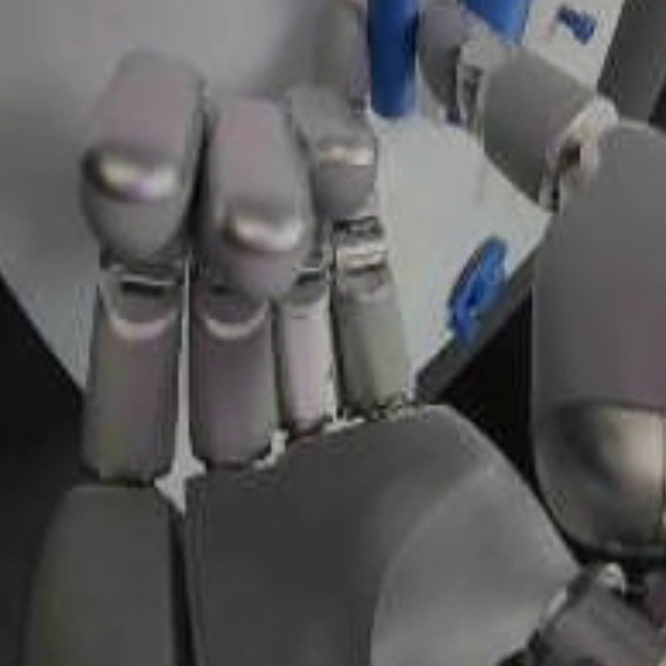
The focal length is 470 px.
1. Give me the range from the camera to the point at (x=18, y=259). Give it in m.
0.112 m
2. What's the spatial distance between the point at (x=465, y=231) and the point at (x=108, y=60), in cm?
24.1 cm
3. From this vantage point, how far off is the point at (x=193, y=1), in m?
0.096 m
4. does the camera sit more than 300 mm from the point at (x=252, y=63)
no
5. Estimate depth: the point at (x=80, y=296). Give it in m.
0.132 m
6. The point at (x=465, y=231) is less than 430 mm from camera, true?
yes
